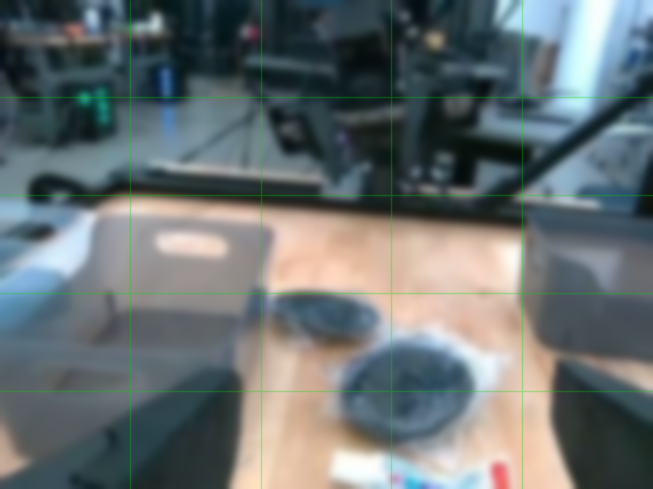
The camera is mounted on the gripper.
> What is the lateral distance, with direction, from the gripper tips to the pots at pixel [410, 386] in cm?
Right by 3.3 cm
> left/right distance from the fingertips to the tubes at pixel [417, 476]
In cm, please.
Right by 2.8 cm
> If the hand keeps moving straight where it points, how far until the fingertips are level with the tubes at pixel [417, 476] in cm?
Roughly 14.7 cm
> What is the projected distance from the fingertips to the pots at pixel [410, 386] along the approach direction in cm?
Roughly 22.7 cm
